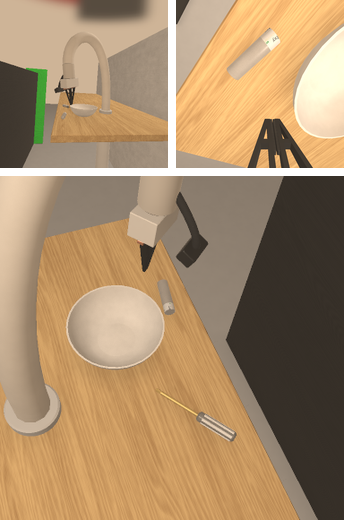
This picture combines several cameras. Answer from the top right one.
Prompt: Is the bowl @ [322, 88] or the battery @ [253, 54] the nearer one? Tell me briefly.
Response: The battery is closer to the camera.

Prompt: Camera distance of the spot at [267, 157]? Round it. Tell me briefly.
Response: The camera is 10 inches from the spot at [267, 157].

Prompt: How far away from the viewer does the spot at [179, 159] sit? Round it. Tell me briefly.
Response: 52 inches.

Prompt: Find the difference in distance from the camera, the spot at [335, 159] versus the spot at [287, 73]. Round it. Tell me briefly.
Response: 6 inches, approximately.

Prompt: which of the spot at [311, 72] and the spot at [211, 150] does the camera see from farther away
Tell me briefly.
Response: It's the spot at [211, 150].

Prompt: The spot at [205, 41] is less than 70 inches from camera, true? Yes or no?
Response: Yes

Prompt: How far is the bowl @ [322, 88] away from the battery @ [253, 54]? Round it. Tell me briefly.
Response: My estimate is 5 inches.

